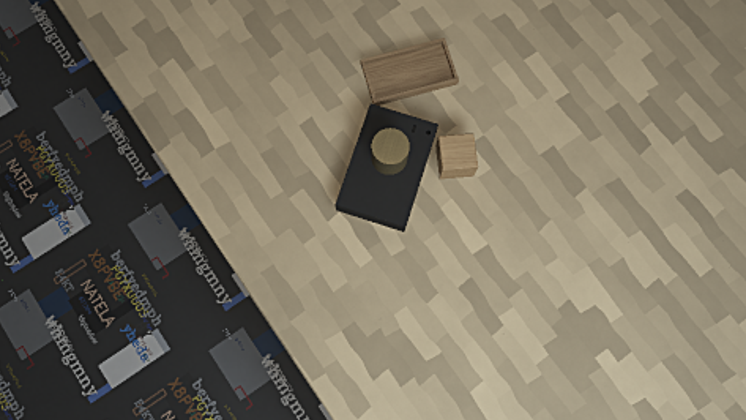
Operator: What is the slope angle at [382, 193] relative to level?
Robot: 0°
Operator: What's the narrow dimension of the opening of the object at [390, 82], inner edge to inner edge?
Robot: 6.1 cm
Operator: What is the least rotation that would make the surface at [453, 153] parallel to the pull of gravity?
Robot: 90°
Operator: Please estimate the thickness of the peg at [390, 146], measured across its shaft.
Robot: 5.1 cm
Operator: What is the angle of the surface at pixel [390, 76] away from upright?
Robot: 90°
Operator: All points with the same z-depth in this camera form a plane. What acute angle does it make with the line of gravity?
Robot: 77°
